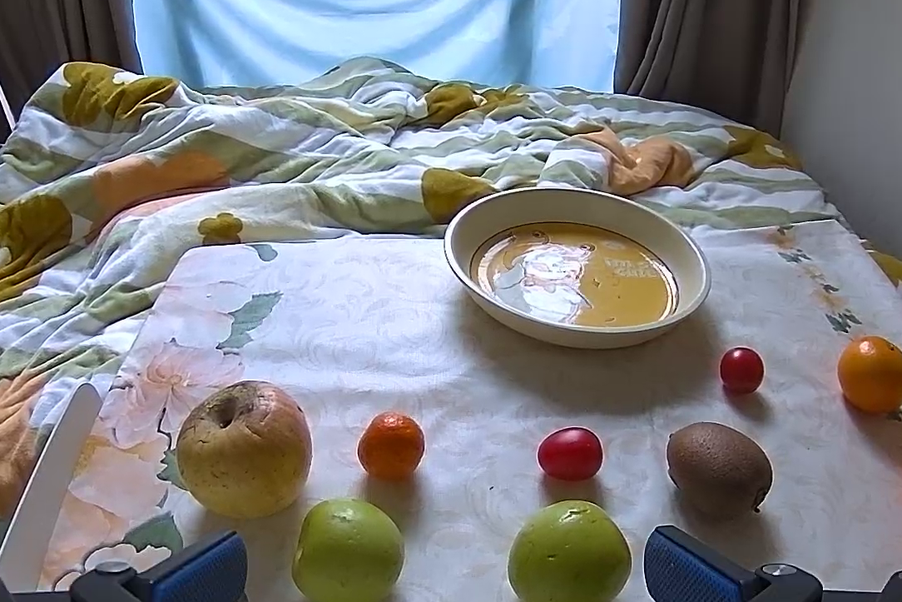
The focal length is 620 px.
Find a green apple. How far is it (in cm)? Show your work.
Pixel: (567, 557)
Edge pixels: (512, 588), (622, 533)
Size in pixels = sqrt((622 - 512)**2 + (588 - 533)**2) = 123 px
Real size ~ 5.4 cm
Distance = focal length * real size / size in pixels = 620 * 5.4 / 123 = 27.2 cm
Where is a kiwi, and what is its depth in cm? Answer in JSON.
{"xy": [720, 466], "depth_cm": 29.2}
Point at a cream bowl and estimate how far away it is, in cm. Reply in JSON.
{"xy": [503, 211], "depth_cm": 49.5}
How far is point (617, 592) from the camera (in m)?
0.26
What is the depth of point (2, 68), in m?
1.16
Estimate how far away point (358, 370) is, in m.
0.39
